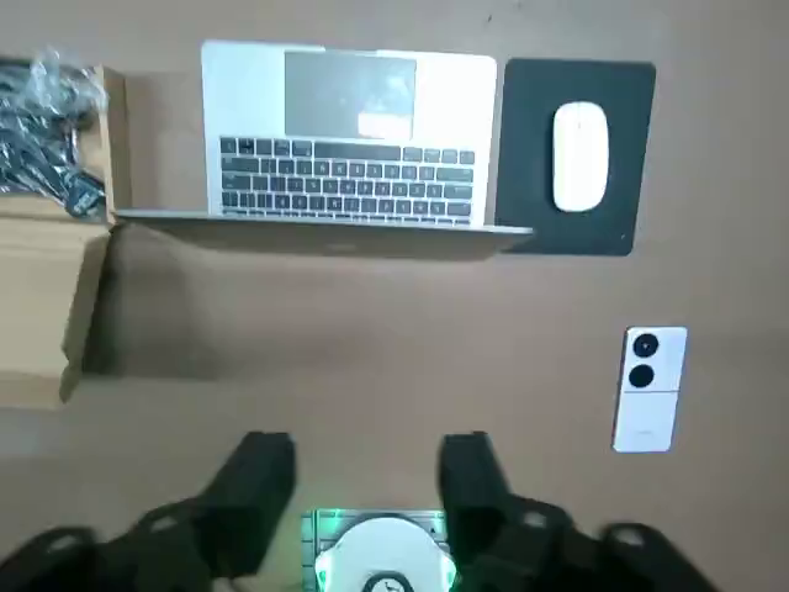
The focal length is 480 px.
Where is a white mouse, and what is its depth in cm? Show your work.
Position in the image: (580, 153)
Edge pixels: (580, 101), (580, 211)
Apparent size = 211 - 101 = 110 px
Actual size ≈ 11.5 cm
Depth = focal length · actual size / apparent size = 480 · 11.5 / 110 = 50.2 cm
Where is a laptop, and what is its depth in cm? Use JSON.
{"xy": [348, 137], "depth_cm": 51.0}
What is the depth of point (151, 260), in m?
0.539
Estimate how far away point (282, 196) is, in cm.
52.3
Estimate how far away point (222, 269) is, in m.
0.543
